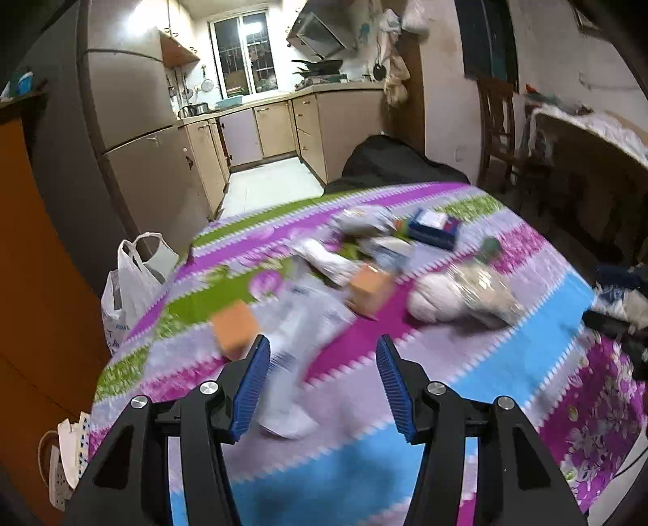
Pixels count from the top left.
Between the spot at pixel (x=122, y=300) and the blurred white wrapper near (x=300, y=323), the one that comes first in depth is the blurred white wrapper near (x=300, y=323).
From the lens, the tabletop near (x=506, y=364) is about 17 cm away.
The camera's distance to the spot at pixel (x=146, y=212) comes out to 64 cm.
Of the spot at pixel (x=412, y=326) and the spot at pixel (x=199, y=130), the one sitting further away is the spot at pixel (x=199, y=130).
